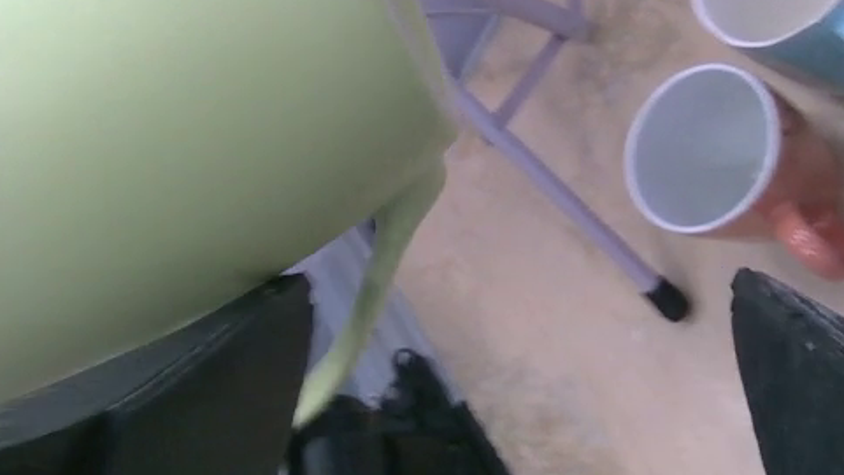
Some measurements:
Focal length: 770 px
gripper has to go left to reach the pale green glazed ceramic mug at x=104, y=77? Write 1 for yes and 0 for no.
1
